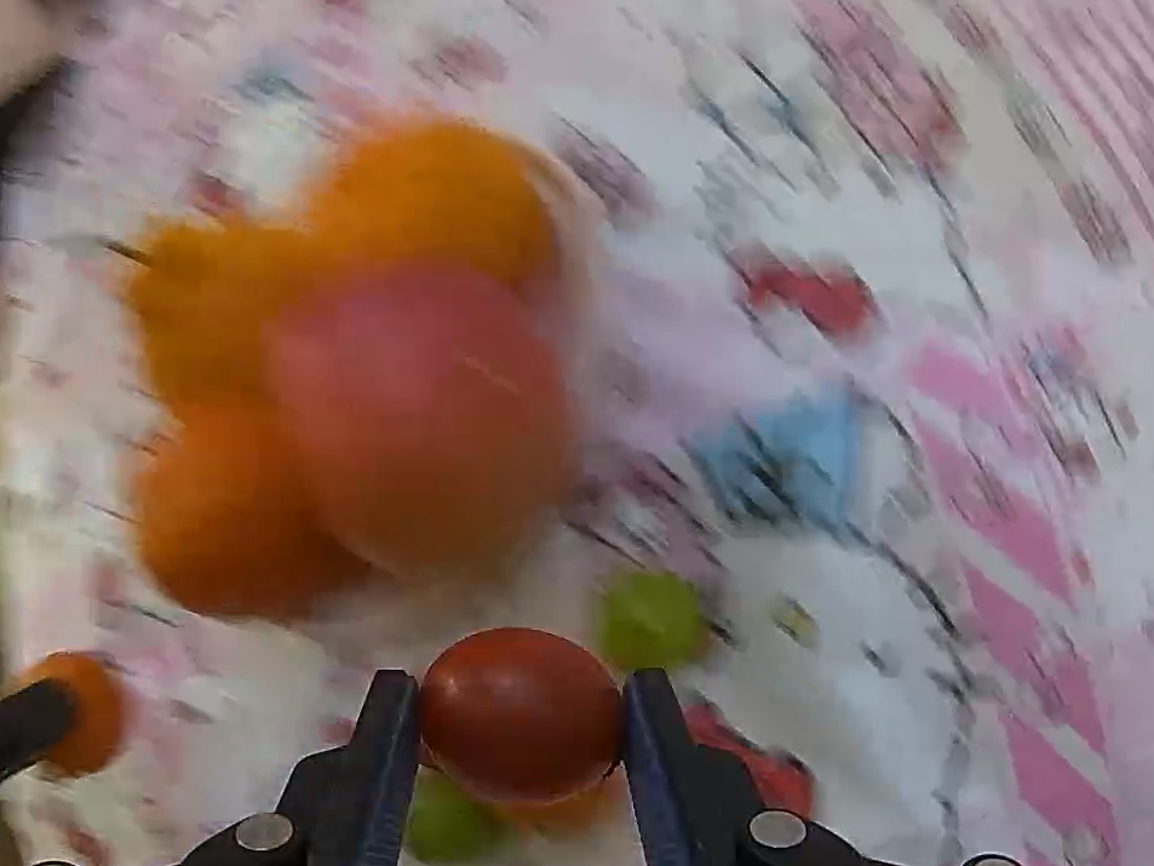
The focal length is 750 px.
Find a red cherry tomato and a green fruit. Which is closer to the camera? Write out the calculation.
Red cherry tomato: pixel (517, 710), depth ≈ 10.8 cm
Green fruit: pixel (446, 818), depth ≈ 20.5 cm
Depths: 10.8 < 20.5
Closer: red cherry tomato
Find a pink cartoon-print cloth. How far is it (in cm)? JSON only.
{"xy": [1096, 303], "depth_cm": 15.6}
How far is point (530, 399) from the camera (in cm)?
16.8
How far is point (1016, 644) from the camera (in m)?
0.16
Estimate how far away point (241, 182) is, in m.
0.35
